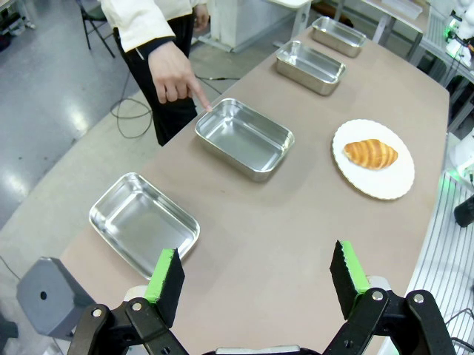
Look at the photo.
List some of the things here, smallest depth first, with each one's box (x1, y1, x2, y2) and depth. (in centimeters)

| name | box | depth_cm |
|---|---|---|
| rectangular metal tray | [90, 172, 200, 279] | 48.2 |
| white plate | [333, 120, 415, 200] | 54.8 |
| croissant | [344, 139, 398, 170] | 54.8 |
| rectangular metal tray | [196, 98, 295, 182] | 58.2 |
| black cup | [454, 195, 474, 227] | 64.3 |
| rectangular metal tray | [276, 41, 346, 95] | 73.5 |
| rectangular metal tray | [312, 17, 367, 58] | 84.3 |
| black chair | [76, 0, 115, 58] | 174.4 |

